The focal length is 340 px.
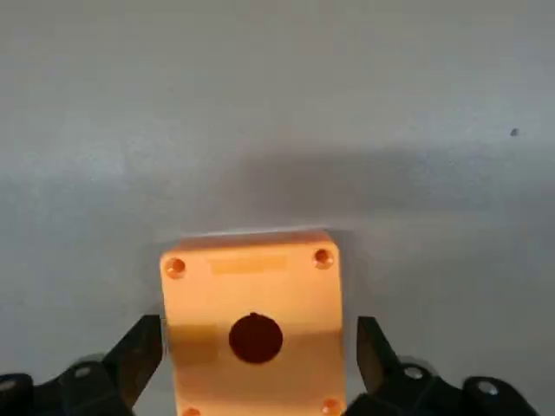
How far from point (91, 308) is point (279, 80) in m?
0.141

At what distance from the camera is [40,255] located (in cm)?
16.0

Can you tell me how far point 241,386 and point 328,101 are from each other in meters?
0.129

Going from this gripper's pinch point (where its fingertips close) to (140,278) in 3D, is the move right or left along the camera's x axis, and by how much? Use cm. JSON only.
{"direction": "left", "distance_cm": 5.8}

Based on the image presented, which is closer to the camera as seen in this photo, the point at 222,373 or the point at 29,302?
the point at 222,373

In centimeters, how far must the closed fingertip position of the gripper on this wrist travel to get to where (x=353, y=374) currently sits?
5.6

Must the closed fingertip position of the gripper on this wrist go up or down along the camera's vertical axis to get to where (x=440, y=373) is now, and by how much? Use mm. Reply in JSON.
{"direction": "down", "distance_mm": 30}

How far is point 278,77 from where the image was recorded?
0.151 metres

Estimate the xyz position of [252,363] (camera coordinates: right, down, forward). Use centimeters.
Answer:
(-1.1, 6.2, 13.8)

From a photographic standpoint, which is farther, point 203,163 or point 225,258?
point 203,163

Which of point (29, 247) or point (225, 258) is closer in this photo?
point (225, 258)

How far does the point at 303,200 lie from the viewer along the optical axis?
0.157 meters

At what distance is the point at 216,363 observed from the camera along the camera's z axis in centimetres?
13.8

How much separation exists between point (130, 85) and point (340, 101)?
9.5cm

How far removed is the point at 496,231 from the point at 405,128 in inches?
2.61

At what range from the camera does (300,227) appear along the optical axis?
0.159 meters

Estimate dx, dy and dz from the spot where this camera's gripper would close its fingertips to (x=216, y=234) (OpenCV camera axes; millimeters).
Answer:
(-21, -40, 3)

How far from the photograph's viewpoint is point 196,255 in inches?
5.23

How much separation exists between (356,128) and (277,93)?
1.55 inches

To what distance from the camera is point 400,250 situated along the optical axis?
160mm

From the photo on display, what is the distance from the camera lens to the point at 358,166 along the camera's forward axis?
156 mm

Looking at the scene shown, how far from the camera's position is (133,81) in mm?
151

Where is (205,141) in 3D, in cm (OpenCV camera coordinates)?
(-3.4, -3.3, 15.4)

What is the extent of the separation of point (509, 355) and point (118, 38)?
0.240 meters

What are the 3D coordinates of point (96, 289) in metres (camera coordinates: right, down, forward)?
(-0.089, 0.037, 0.162)
